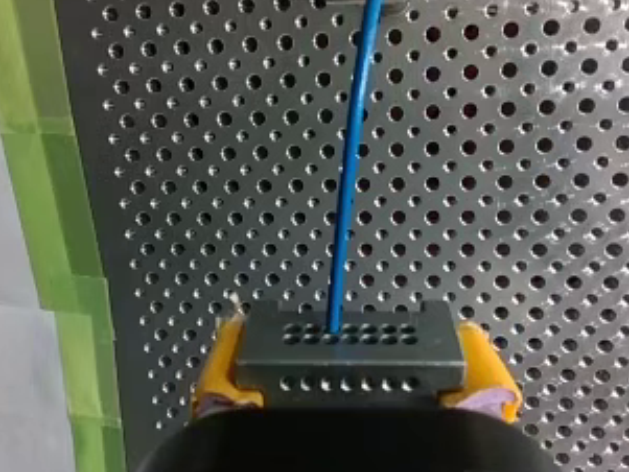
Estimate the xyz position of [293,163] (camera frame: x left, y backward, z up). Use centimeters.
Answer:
(1.2, -37.1, 4.2)

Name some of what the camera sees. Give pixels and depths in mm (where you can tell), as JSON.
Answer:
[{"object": "perforated table", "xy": [573, 193], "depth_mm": 345}, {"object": "dark connector", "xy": [350, 337]}, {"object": "blue cable", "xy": [350, 161]}]

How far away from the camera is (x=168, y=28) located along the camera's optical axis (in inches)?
14.23

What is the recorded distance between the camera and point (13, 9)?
37.5 cm

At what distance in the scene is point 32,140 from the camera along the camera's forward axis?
0.399 meters

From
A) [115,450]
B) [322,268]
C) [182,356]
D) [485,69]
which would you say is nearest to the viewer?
[485,69]

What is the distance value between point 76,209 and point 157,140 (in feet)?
0.244

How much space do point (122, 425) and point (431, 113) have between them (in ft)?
0.998

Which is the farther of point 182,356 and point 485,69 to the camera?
point 182,356

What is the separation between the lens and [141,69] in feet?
1.220

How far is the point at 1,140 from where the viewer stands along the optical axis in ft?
1.323

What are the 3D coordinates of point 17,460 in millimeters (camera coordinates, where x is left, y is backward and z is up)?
(226, -489, -172)

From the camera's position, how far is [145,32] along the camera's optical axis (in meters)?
0.365

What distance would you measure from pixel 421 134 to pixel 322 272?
103 mm

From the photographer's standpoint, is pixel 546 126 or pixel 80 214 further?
pixel 80 214

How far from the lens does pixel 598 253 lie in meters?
0.352

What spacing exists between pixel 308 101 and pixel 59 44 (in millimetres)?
149

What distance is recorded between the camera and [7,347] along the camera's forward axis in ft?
1.489
